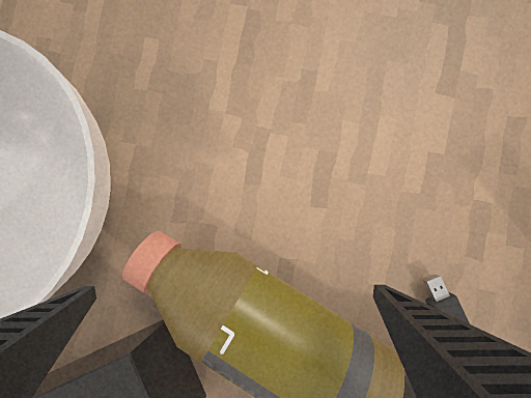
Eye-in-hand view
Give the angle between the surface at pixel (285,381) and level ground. ~6°
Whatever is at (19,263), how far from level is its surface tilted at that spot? ~40°
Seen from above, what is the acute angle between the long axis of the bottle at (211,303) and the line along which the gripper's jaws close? ~31°
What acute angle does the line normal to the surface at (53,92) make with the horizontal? ~32°
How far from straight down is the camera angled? ~5°
